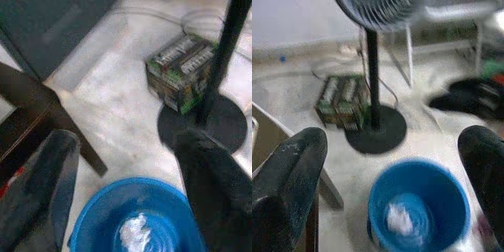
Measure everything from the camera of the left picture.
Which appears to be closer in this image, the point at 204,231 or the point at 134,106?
the point at 204,231

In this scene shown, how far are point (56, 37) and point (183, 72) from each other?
56.2 centimetres

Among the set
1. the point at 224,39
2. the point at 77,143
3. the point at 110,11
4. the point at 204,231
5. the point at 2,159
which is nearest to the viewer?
the point at 204,231

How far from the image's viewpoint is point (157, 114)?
804mm

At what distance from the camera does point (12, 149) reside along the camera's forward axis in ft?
1.09

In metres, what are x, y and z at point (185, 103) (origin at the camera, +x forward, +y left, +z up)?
(0.737, -0.199, 0.074)

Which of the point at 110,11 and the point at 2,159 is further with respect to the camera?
the point at 110,11

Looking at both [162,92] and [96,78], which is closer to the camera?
[162,92]

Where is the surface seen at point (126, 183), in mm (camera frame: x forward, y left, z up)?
(461, -1, -122)

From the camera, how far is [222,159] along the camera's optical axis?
73 millimetres

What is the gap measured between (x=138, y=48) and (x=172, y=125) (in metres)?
0.41

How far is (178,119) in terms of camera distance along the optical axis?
0.76 meters

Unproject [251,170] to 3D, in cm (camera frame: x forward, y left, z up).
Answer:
(67.1, -37.6, -13.1)

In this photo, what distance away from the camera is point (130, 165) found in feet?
2.41

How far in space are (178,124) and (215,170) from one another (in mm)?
705

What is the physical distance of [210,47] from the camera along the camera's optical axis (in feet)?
2.36

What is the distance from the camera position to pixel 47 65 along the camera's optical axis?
3.008 ft

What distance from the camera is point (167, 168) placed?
2.323 feet

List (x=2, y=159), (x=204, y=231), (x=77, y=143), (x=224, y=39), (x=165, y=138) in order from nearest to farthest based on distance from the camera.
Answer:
(x=204, y=231) < (x=77, y=143) < (x=2, y=159) < (x=224, y=39) < (x=165, y=138)

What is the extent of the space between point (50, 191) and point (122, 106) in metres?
0.79

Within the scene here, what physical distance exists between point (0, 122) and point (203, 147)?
36.5cm

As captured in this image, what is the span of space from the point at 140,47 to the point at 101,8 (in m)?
0.30

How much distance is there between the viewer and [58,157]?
0.07 metres
